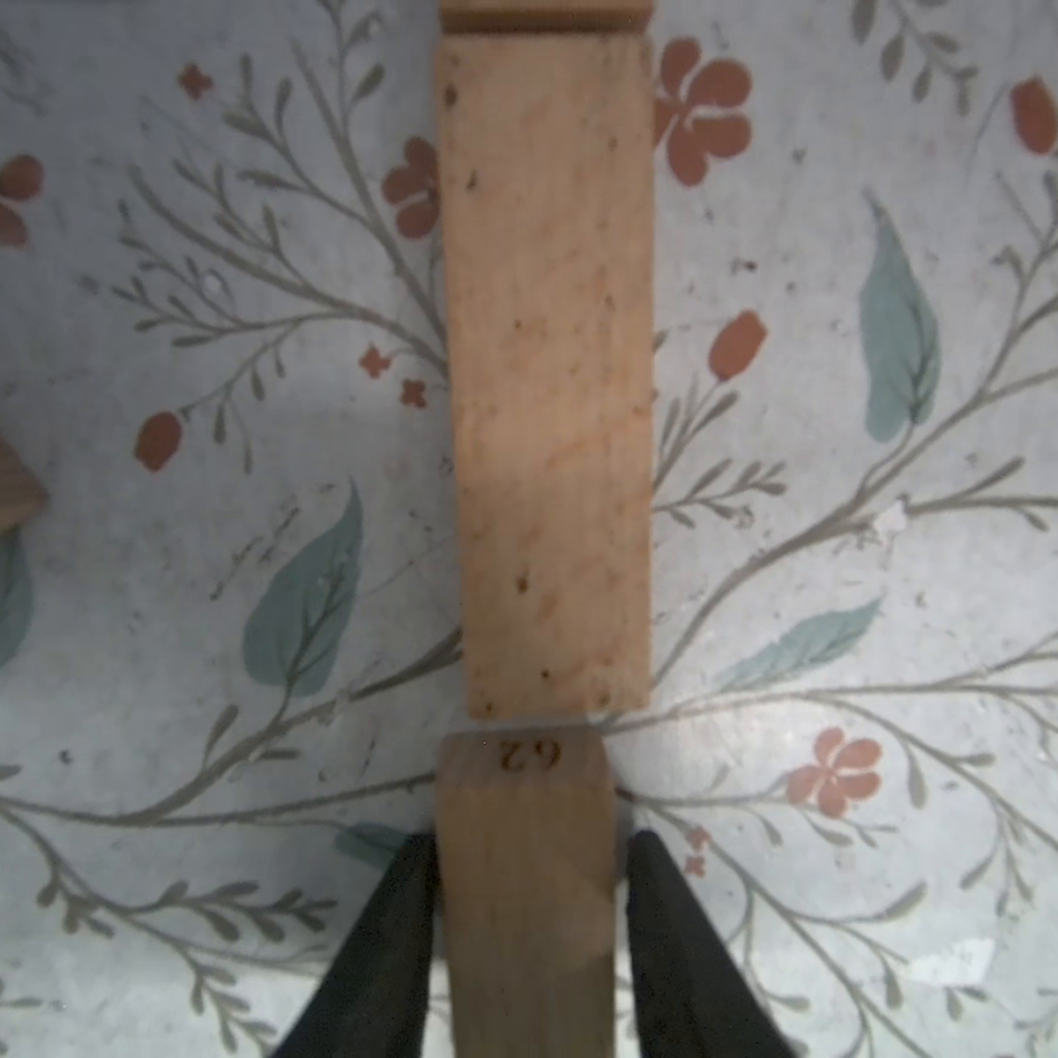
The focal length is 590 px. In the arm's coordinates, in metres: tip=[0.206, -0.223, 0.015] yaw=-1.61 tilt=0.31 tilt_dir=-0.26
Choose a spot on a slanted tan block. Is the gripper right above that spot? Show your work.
Slanted tan block: at (523, 791)
Spot straight below the gripper: (526, 862)
Offset right in the picture ≈ -0.002 m
Offset up in the picture ≈ 0.020 m
Picture right, in the arm's axes = (cos(yaw), sin(yaw)) = (cos(-1.61), sin(-1.61)) = (-0.039, -0.999)
Picture up, in the arm's axes = (-sin(yaw), cos(yaw)) = (0.999, -0.039)
Move = offset right * picture right + offset up * picture up = -0.002 * (-0.039, -0.999) + 0.020 * (0.999, -0.039) = (0.020, 0.001) m
New position = tip + move = (0.206, -0.223) + (0.020, 0.001) = (0.226, -0.222) m
Distance to move = sqrt(0.020^2 + 0.001^2) = 0.02002 m
Lined up (within 0.02 m)? 0.02002 >= 0.02, so no
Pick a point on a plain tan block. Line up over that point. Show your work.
Plain tan block: at (547, 174)
Spot straight below the gripper: (526, 862)
Offset right in the picture ≈ 0.001 m
Offset up in the picture ≈ 0.091 m
Picture right, in the arm's axes = (cos(yaw), sin(yaw)) = (cos(-1.61), sin(-1.61)) = (-0.039, -0.999)
Picture up, in the arm's axes = (-sin(yaw), cos(yaw)) = (0.999, -0.039)
Move = offset right * picture right + offset up * picture up = 0.001 * (-0.039, -0.999) + 0.091 * (0.999, -0.039) = (0.091, -0.005) m
New position = tip + move = (0.206, -0.223) + (0.091, -0.005) = (0.297, -0.228) m
Distance to move = sqrt(0.091^2 + (-0.005)^2) = 0.091 m
Already lined up (within 0.02 m)? 0.091 >= 0.02, so no
